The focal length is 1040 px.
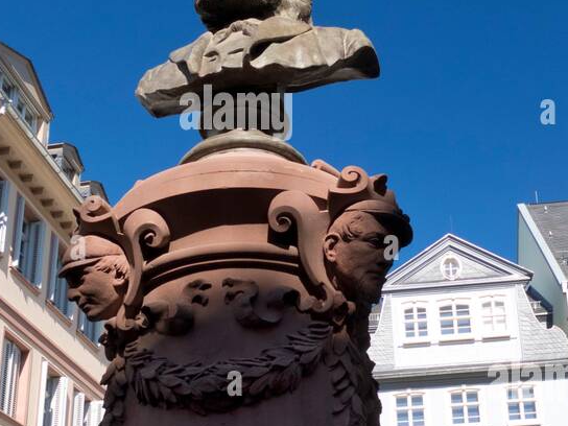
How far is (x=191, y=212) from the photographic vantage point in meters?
6.10

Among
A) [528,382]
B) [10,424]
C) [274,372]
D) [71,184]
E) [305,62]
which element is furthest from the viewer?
[528,382]

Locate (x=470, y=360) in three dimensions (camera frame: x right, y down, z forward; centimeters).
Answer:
(591, 469, 3359)

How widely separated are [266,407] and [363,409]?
0.73 meters

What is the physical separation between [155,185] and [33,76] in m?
23.1

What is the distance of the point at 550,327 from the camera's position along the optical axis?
34322 mm

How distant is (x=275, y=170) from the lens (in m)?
6.20

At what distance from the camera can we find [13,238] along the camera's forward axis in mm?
24566

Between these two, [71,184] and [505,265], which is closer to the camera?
[71,184]

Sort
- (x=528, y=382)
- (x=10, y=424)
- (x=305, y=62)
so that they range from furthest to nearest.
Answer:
(x=528, y=382) → (x=10, y=424) → (x=305, y=62)

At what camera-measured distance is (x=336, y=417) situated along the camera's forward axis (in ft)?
18.2

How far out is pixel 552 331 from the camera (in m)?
34.0

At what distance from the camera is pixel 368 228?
582cm

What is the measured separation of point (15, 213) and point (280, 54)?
18823mm

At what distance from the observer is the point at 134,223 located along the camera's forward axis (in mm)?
6163

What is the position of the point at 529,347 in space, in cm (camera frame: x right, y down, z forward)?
(778, 424, 3353)

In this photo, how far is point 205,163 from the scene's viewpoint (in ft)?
20.8

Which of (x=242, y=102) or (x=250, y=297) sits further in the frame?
(x=242, y=102)

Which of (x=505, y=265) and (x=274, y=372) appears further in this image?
(x=505, y=265)

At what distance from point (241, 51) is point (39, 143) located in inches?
734

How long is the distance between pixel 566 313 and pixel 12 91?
60.1 feet

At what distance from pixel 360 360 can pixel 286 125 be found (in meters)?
2.12

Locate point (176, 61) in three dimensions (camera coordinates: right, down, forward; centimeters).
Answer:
(-82, -116, 781)
